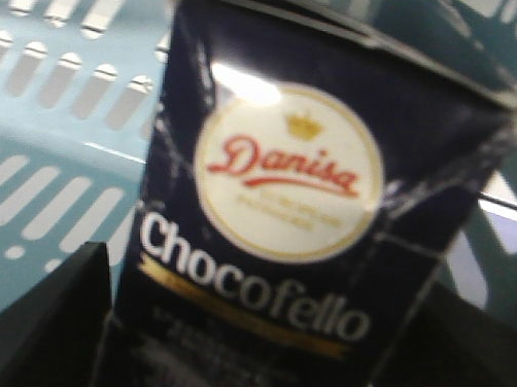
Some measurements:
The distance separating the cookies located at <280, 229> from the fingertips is 50mm.
